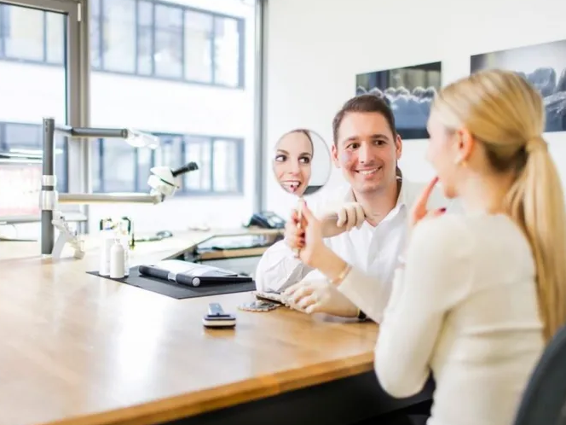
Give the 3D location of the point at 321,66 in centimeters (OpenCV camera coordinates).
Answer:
(25, -95, 403)

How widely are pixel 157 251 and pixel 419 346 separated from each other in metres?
2.00

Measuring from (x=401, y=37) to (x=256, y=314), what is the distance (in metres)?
2.41

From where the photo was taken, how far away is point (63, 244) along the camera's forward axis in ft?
8.50

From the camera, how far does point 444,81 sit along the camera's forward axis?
3.26m

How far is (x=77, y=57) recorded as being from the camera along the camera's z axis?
12.1 ft

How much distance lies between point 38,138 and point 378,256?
2.71 metres

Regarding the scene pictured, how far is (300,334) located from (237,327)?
0.51 feet

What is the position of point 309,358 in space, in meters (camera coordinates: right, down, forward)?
(0.05, 0.28, 1.17)

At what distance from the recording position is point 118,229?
2308 mm

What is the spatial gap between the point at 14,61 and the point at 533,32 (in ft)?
9.29

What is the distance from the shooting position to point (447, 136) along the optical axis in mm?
1109

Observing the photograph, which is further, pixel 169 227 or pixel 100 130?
pixel 169 227

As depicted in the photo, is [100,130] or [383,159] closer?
[383,159]

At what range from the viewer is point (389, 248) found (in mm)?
1709

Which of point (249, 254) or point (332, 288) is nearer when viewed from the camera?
point (332, 288)

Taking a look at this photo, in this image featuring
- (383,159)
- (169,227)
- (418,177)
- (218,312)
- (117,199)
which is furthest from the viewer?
(169,227)

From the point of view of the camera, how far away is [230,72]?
476 cm

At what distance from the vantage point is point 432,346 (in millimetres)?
1032

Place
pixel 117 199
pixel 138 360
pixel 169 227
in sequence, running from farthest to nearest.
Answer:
1. pixel 169 227
2. pixel 117 199
3. pixel 138 360

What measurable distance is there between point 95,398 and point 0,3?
3245mm

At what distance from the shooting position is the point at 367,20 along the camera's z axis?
370 centimetres

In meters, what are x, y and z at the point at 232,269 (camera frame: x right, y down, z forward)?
(-0.30, 0.33, 3.56)
